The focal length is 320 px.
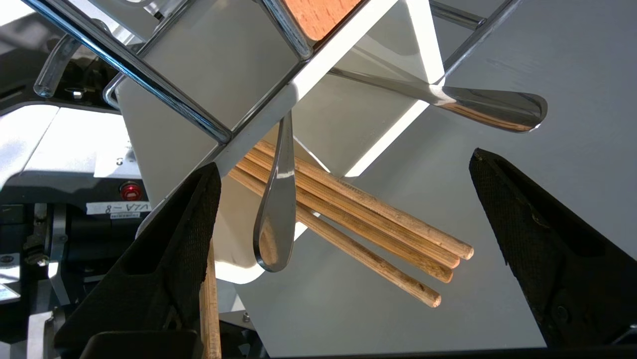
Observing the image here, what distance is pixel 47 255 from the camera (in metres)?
0.49

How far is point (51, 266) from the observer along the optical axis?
19.55 inches

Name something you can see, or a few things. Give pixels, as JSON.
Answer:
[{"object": "chopsticks", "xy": [368, 224]}]
